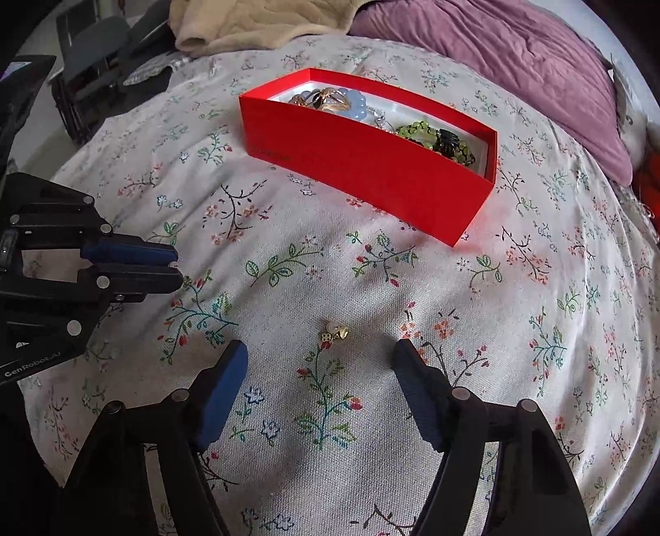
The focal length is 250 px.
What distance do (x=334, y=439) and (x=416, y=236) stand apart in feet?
0.415

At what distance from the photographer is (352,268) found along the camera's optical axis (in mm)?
138

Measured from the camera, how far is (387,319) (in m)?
0.123

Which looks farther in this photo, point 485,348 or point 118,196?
point 118,196

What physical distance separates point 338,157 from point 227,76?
0.409 meters

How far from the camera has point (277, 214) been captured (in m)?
0.155

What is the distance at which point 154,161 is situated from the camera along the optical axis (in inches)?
7.28

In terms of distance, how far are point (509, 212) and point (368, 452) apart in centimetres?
20.6

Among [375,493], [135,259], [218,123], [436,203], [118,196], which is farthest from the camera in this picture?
[218,123]

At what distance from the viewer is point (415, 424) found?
97 millimetres

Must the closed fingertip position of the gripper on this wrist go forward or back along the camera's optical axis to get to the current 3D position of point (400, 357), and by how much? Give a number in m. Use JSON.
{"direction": "back", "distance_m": 0.026}

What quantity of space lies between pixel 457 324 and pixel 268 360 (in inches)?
3.89

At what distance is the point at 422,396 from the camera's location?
78 millimetres

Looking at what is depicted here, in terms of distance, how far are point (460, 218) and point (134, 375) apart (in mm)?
202

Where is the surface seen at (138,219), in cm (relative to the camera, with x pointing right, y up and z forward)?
(-13.9, 4.5, 15.1)

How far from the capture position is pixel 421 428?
74 millimetres

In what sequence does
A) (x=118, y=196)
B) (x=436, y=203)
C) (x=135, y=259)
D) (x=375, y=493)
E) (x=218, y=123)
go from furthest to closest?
(x=218, y=123) > (x=118, y=196) > (x=436, y=203) > (x=135, y=259) > (x=375, y=493)

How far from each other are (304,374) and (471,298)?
0.330 ft

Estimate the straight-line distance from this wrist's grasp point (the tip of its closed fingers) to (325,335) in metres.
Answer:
0.012

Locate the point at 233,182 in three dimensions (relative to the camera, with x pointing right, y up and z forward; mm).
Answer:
(-67, 72, 172)

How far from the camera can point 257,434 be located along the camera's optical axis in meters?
0.097

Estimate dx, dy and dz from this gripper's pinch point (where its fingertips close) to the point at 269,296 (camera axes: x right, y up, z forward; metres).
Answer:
(-0.029, 0.027, 0.002)

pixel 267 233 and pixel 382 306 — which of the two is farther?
pixel 267 233

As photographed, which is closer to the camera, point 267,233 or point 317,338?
point 317,338

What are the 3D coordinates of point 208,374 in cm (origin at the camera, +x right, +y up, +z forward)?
(-4.3, -3.6, 8.4)

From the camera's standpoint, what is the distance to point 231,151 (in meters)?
0.192

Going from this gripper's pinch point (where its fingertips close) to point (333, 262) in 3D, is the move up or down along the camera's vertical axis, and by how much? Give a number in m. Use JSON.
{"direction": "up", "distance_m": 0.045}
